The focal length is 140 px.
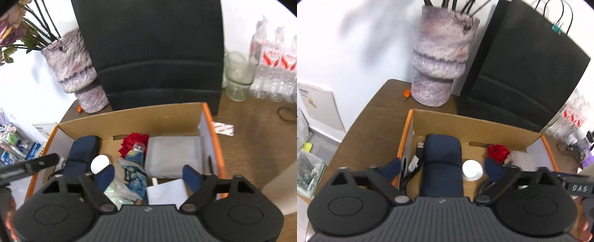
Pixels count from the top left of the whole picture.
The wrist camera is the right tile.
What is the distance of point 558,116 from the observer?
38.4 cm

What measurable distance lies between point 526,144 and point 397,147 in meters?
0.320

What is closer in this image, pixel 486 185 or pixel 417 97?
pixel 486 185

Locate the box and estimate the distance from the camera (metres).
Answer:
(482, 126), 0.272 metres

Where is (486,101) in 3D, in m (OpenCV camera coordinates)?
(0.105, -0.057, 0.323)

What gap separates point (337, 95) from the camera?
529 mm

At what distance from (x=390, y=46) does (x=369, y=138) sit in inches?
11.36

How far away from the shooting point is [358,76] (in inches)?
17.52

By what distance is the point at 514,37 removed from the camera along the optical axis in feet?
0.698

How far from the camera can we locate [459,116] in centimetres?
25.3

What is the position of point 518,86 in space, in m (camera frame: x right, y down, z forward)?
(0.176, -0.088, 0.281)

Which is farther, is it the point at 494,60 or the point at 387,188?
the point at 494,60

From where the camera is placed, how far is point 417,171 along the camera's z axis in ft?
0.735

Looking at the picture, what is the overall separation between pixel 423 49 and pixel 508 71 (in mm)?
186

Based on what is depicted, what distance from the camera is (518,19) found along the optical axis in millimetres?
184

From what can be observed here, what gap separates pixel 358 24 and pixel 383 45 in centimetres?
13.5

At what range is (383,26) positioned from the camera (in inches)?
12.32

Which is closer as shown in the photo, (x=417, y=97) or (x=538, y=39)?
(x=538, y=39)
